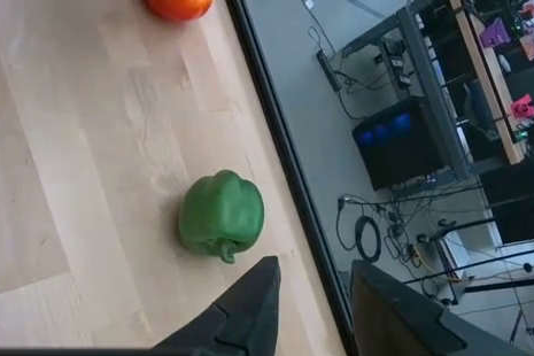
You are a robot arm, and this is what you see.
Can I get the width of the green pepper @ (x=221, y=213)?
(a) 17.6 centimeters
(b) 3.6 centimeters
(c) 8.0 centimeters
(c)
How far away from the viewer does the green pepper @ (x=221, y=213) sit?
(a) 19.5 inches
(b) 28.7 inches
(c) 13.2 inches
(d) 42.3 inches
(c)
